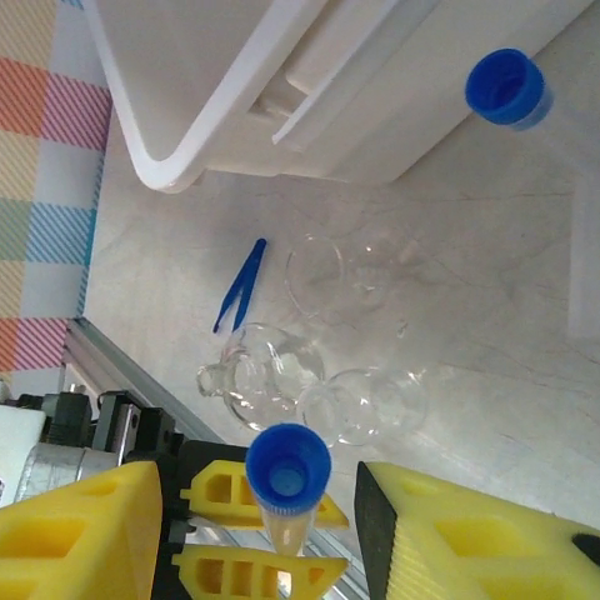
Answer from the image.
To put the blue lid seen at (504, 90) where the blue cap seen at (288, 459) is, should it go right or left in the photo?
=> left
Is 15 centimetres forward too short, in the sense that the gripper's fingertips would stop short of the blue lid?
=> no
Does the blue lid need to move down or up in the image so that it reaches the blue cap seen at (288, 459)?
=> down
